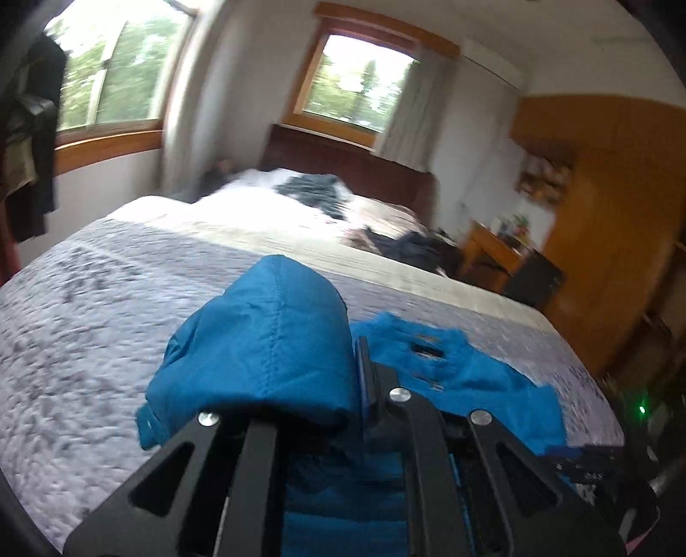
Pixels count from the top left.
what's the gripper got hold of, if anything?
some blue fabric, looks like clothing
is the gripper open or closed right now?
mostly closed, with fabric at the jaws
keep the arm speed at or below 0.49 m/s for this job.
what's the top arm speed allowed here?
the arm can go up to 0.49 m/s.
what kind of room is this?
it's a bedroom with a big bed, windows and wooden furniture.
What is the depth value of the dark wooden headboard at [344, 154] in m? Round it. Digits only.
2.5
